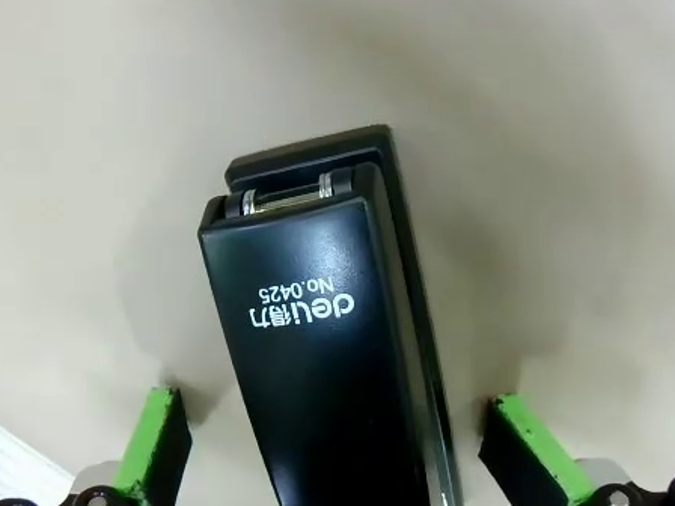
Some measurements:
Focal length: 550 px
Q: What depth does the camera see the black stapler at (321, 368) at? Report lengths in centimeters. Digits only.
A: 8.3
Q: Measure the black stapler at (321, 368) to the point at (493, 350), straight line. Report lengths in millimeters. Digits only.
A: 57
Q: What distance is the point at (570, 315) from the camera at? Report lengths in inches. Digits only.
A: 4.6
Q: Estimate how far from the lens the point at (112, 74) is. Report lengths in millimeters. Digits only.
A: 102
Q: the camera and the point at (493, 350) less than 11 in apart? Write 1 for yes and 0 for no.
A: 1
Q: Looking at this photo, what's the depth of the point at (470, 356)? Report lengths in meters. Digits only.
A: 0.126
